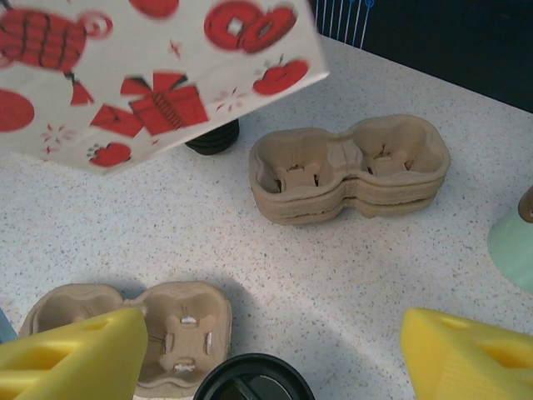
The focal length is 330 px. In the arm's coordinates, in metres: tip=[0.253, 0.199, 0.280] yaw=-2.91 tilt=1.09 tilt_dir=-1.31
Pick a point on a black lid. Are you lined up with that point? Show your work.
Black lid: pixel (254, 382)
Going straight down, the gripper lands at: (284, 388)
Gap right in the image: about -0.020 m
Gap up in the image: about 0.004 m
Image right, in the arm's axes = (cos(yaw), sin(yaw)) = (cos(-2.91), sin(-2.91)) = (-0.973, -0.230)
Image up, in the arm's axes = (-sin(yaw), cos(yaw)) = (0.230, -0.973)
Move = gap right * image right + gap up * image up = -0.020 * (-0.973, -0.230) + 0.004 * (0.230, -0.973) = (0.020, 0.001) m
Goal = tip + move = (0.253, 0.199) + (0.020, 0.001) = (0.273, 0.200) m
Distance to move = sqrt(0.020^2 + 0.001^2) = 0.02002 m
Lined up (within 0.02 m)? 0.02002 >= 0.02, so no
